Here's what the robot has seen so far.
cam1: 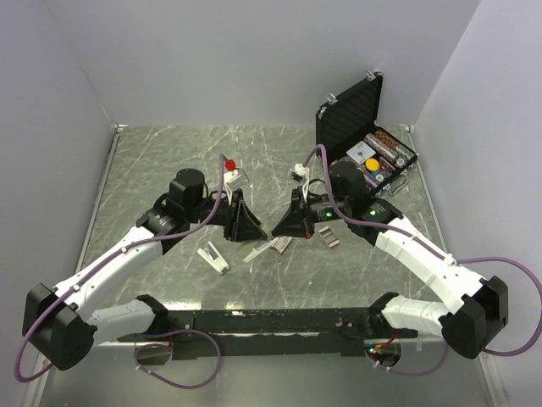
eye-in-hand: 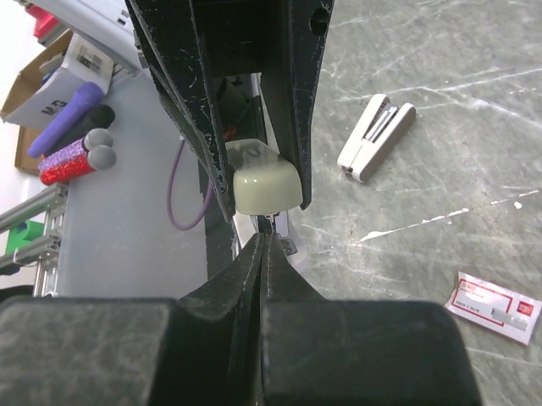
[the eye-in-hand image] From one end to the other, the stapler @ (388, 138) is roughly 9.7 cm.
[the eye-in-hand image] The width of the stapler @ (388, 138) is 4.9 cm.
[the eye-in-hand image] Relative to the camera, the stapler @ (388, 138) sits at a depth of 37.6 cm.
